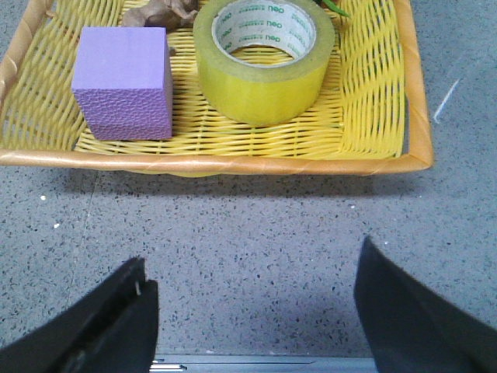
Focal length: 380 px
(1) To fix the centring error on the purple sponge block at (123, 79), should the camera be rotated left or right?
Solution: Left.
(2) Suppose the purple sponge block at (123, 79) gets towed away from the tape at (251, 93). Which side of the purple sponge block at (123, 79) is at the front, right or left?
Solution: Left.
